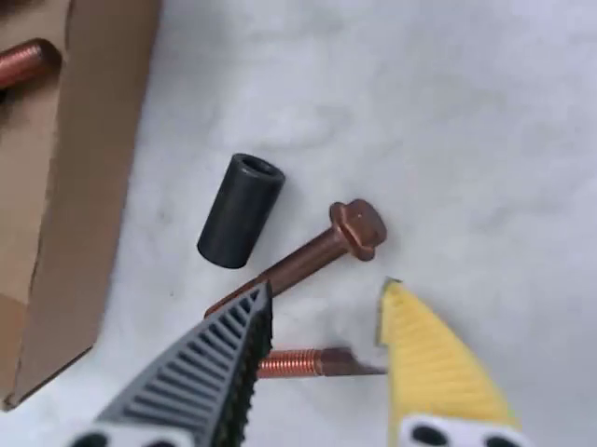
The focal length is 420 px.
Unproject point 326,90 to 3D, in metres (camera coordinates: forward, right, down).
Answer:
(0.136, 0.009, -0.044)

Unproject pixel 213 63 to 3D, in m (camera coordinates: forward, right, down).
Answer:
(0.142, -0.029, -0.054)

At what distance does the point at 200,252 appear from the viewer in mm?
148

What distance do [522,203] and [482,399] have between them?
0.072 meters

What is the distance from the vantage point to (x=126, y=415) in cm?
8.4

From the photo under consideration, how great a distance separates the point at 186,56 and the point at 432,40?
80mm

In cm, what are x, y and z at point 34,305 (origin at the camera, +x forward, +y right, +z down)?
(13.6, -8.5, 2.6)

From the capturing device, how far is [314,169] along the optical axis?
5.70 inches

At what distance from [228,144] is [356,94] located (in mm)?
48

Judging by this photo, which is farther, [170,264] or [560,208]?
[170,264]

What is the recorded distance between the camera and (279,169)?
14.6cm

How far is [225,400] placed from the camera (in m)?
0.087

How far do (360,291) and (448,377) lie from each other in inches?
2.46

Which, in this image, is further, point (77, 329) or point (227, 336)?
point (77, 329)

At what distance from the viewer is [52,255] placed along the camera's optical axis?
0.448ft

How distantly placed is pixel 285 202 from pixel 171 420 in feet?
0.279

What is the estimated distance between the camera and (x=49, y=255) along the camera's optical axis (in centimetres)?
13.5

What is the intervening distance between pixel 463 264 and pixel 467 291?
0.010 meters

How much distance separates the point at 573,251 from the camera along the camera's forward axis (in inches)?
5.29

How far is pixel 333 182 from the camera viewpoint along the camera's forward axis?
145 mm
